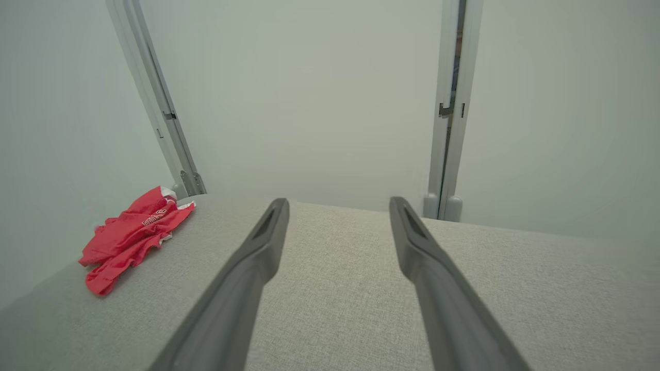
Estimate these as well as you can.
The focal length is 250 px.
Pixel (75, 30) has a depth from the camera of 650 mm.
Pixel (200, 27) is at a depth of 790 mm.
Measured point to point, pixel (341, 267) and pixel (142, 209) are 399 mm apart.
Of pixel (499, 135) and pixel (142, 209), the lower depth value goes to pixel (142, 209).
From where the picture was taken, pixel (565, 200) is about 614 mm away.
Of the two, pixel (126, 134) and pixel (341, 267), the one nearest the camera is pixel (341, 267).
